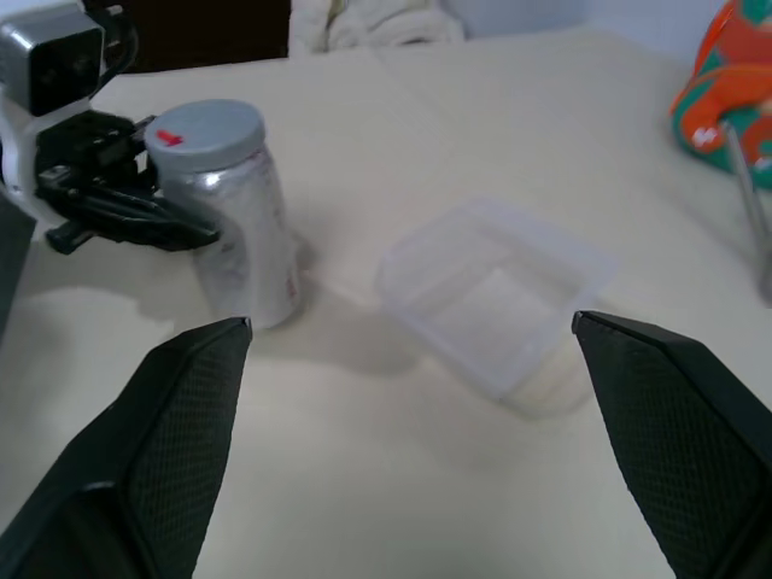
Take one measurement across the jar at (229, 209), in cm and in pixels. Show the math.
Physical span ≈ 12.5 cm
Edge pixels: (195, 103), (267, 327)
Span in pixels = √((267 - 195)² + (327 - 103)²) = 235 px
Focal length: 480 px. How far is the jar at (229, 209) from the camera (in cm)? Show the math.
Distance = focal length · physical span / span in pixels = 480 · 12.5 / 235 = 25.5 cm
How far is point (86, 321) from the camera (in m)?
0.30
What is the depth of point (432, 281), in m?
0.33
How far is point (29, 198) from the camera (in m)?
0.23
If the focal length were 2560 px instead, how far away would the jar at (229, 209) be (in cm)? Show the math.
Distance = focal length · physical span / span in pixels = 2560 · 12.5 / 235 = 136.2 cm
